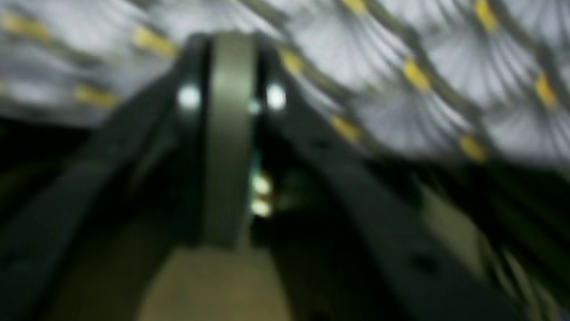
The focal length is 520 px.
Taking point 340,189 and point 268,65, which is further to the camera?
point 268,65

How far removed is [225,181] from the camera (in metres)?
0.103

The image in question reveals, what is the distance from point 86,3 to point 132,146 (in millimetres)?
84

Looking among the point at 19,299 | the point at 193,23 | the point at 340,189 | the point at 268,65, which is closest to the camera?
the point at 19,299

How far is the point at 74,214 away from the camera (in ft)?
0.228

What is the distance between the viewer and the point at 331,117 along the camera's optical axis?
16.4 centimetres

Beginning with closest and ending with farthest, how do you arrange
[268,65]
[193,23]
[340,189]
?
[340,189] < [268,65] < [193,23]

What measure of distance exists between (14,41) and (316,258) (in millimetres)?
121

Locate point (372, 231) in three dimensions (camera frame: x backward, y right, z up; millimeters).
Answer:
(-72, 11, -9)

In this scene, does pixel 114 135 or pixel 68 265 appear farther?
pixel 114 135

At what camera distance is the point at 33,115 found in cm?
15.9

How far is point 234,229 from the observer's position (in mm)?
108

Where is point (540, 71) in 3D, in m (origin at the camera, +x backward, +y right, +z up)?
(-0.164, 0.076, 0.028)

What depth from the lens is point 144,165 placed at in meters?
0.083

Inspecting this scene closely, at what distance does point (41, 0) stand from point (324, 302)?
122mm

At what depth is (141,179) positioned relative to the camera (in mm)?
81

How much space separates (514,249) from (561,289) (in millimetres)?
53

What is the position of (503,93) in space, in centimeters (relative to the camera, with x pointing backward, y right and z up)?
(-16.5, 6.6, 2.1)

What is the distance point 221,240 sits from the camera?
0.356 feet

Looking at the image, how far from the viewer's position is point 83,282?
0.065 metres

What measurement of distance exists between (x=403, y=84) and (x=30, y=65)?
117mm

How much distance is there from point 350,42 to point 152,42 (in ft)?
0.198

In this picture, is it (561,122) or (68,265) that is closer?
(68,265)
